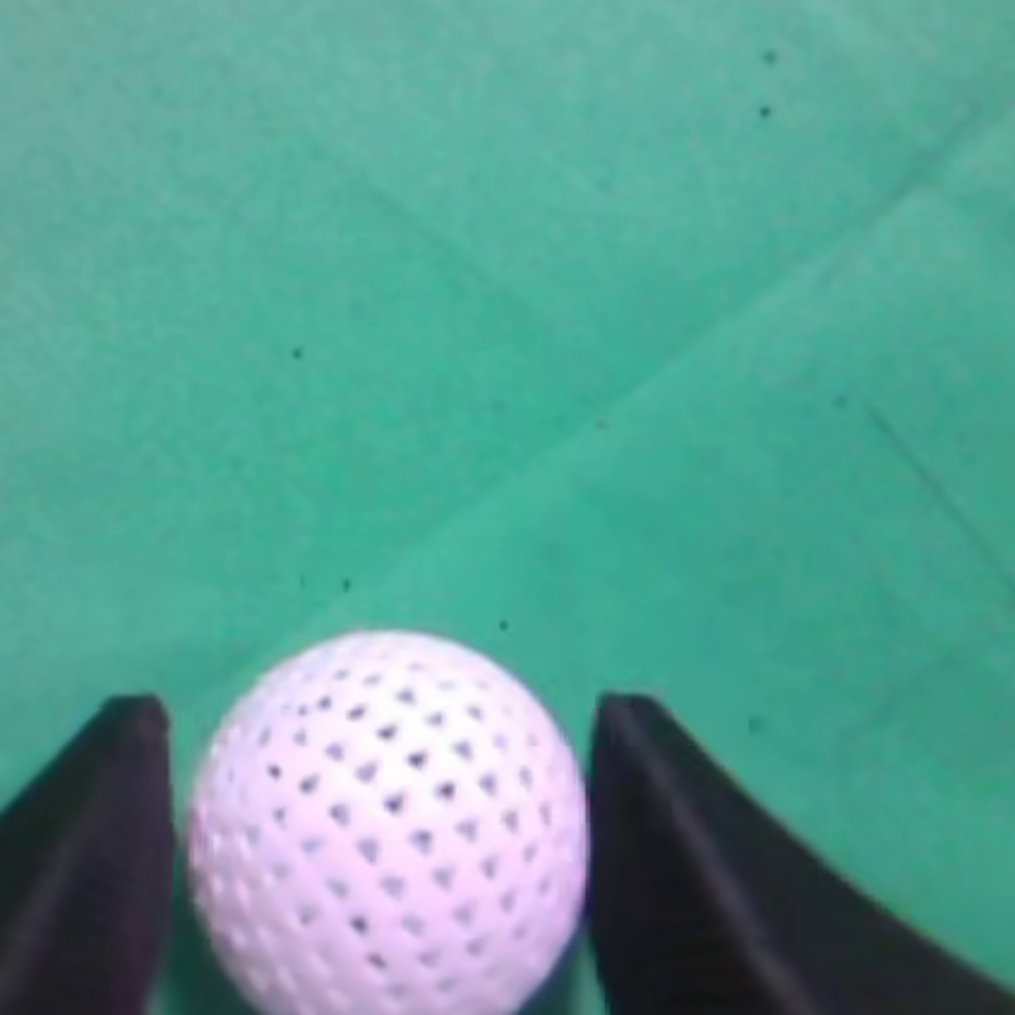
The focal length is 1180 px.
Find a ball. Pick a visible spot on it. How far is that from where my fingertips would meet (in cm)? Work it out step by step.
Where the fingertips would meet: at (387, 786), depth ~ 12.0 cm
Ball: at (392, 841), depth ~ 9.8 cm
Ahead = object depth - fingertip depth = 9.8 - 12.0 = -2.2 cm
Right of the fingertips ~ 0.0 cm
Down from the fingertips ~ -0.1 cm
Total distance = sqrt(ahead**2 + right**2 + down**2) = sqrt((-2.2)**2 + 0.0**2 + (-0.1)**2) = 2.2 cm
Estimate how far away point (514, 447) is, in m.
0.14
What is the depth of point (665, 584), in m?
0.14
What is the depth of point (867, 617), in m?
0.14
